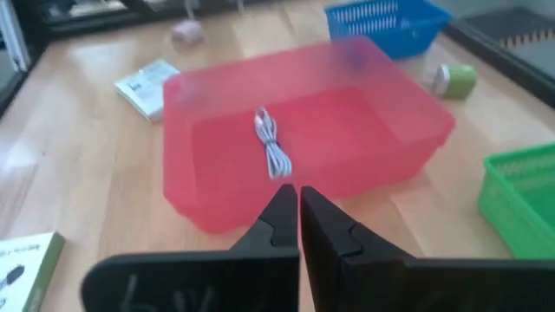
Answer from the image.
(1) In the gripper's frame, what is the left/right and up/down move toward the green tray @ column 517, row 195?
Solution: right by 166 mm, down by 45 mm
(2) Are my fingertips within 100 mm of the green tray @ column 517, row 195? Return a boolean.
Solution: false
